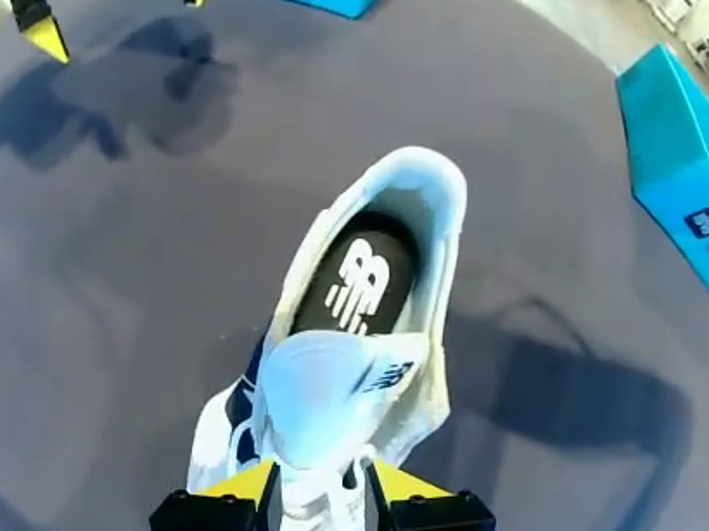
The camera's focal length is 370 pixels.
point (242, 210)/the black insole seen at (353, 275) farther from lens: point (242, 210)
point (509, 362) depth (millimeters): 270
measured depth of point (196, 315) (millimeters): 227
range to point (130, 315) (millimeters): 216
dist the black insole seen at (353, 275) to point (101, 85) (millimeters): 315
